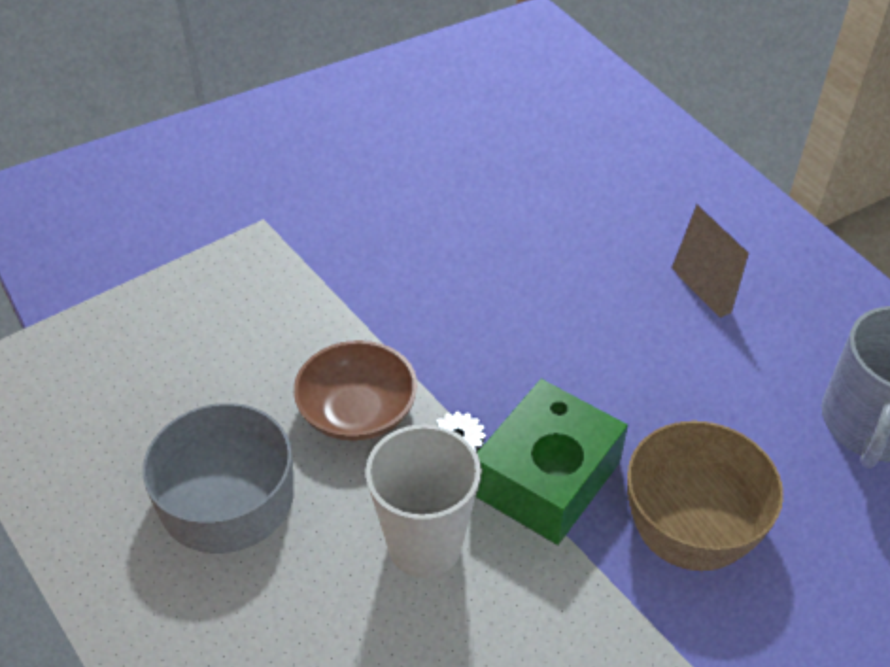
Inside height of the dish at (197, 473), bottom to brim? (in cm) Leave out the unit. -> 3.4
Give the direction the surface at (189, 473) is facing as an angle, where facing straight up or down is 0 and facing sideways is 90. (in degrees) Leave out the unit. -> 0
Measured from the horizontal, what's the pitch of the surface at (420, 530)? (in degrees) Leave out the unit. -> 83
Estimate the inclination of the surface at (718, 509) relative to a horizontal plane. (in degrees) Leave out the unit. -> 0
